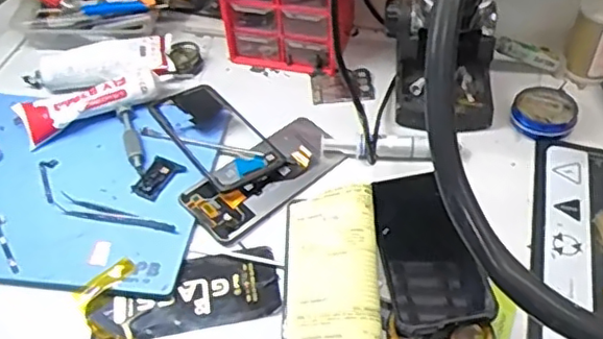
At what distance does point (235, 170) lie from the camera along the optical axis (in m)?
0.612

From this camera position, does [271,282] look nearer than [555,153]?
Yes

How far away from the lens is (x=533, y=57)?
0.672m

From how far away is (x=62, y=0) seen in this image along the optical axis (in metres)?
0.792

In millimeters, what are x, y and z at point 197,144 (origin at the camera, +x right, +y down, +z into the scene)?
(-104, -25, 645)

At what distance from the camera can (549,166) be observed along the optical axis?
23.54 inches

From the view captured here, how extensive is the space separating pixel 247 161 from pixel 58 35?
1.041ft

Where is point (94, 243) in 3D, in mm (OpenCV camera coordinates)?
(-183, 65, 571)

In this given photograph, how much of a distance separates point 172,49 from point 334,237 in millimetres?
322

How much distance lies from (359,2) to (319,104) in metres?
0.158

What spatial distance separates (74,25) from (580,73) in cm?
58.2

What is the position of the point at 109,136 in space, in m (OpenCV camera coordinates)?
(-0.196, -0.034, 0.658)

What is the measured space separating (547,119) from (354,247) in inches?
10.01

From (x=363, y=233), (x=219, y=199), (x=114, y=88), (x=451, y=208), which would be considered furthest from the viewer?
(x=114, y=88)

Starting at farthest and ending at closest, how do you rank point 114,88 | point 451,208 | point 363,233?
point 114,88 > point 363,233 > point 451,208

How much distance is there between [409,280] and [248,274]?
0.342 metres

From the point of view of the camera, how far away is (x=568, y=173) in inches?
23.27

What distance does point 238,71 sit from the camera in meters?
0.732

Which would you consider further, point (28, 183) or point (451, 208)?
point (28, 183)

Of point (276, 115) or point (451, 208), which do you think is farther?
point (276, 115)

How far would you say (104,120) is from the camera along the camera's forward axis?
26.42 inches

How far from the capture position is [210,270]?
0.554m

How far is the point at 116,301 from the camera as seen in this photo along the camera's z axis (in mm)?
544
